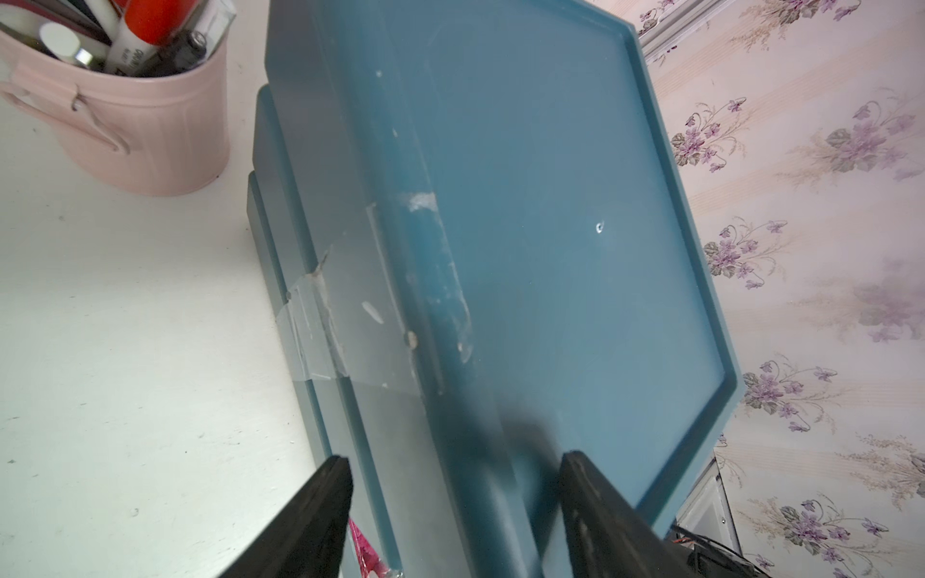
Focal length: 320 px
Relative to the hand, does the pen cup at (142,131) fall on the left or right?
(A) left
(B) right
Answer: A
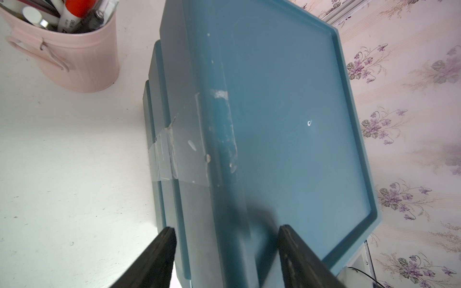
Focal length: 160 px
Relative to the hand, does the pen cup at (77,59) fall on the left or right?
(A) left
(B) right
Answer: A
